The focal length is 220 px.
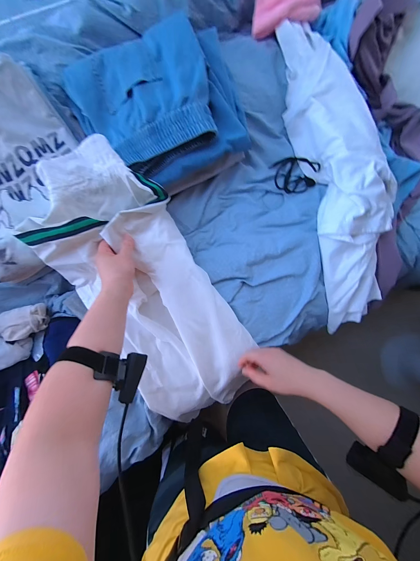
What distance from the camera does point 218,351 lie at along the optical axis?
1.527ft

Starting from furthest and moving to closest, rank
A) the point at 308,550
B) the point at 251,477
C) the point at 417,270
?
the point at 417,270 → the point at 251,477 → the point at 308,550

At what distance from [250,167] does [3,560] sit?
61.9cm

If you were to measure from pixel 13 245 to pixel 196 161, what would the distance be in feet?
1.192

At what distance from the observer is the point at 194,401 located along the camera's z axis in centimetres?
48.5

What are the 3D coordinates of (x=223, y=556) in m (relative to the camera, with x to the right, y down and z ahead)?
(0.013, 0.267, 0.216)

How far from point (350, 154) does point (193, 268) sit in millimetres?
374

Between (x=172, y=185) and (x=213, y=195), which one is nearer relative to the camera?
(x=172, y=185)

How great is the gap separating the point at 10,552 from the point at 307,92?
2.378 feet

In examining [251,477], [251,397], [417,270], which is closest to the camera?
[251,477]

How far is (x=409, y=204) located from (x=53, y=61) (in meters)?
0.824

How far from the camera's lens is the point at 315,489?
373 millimetres

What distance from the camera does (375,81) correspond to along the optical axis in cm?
45.9

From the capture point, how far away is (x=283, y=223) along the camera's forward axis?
1.673ft

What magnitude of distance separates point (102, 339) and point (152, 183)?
27.2 centimetres

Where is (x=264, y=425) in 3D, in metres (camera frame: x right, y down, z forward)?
(0.154, 0.407, 0.627)

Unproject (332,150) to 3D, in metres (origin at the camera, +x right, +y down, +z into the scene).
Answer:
(0.245, -0.260, 0.448)

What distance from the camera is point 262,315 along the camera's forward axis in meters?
0.499

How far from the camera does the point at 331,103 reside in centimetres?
43.9

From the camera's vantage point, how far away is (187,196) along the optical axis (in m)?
0.493

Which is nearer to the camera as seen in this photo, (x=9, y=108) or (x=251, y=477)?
(x=251, y=477)

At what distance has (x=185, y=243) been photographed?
46.6cm

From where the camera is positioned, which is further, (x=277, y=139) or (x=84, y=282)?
(x=277, y=139)
